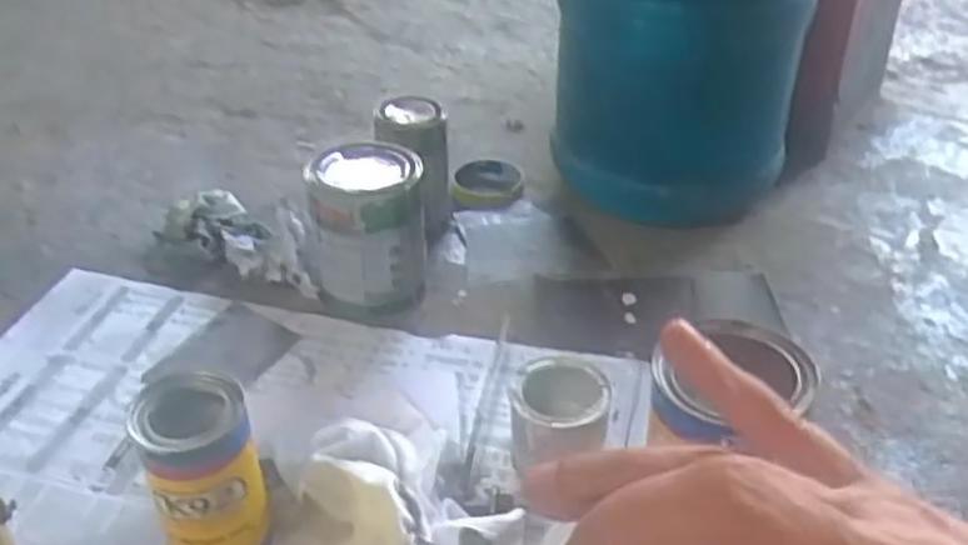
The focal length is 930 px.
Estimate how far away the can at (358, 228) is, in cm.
86.8
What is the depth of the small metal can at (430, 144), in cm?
94.6
